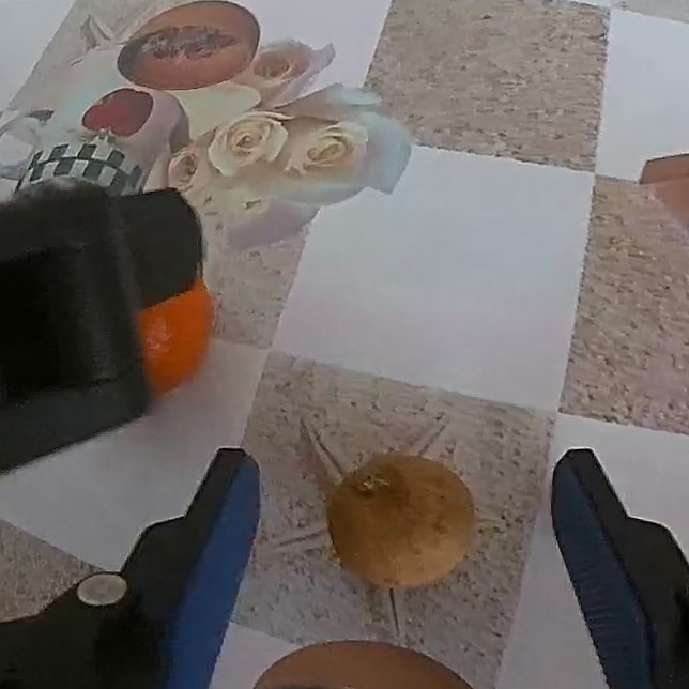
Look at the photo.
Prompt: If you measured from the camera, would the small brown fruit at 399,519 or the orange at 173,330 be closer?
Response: the small brown fruit

